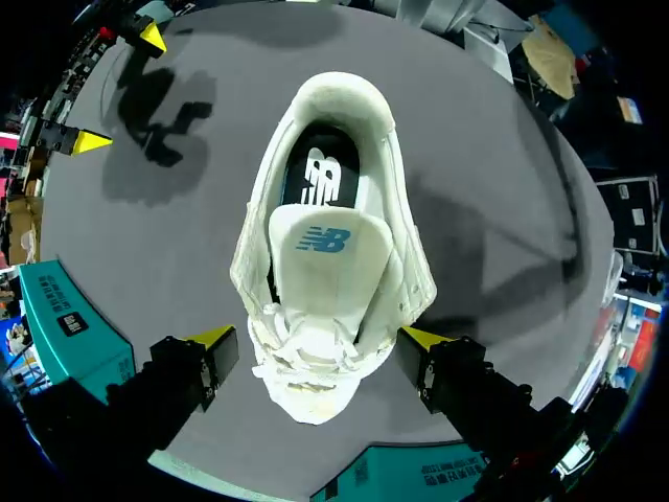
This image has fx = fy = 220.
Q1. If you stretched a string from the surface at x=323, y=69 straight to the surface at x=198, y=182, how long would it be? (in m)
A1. 0.192

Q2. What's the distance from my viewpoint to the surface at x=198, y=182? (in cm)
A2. 20.5

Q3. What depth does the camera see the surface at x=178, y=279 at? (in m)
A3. 0.214

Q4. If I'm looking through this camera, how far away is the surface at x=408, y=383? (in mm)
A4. 220

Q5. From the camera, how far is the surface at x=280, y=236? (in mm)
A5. 121

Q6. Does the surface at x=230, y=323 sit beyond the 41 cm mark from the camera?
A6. no

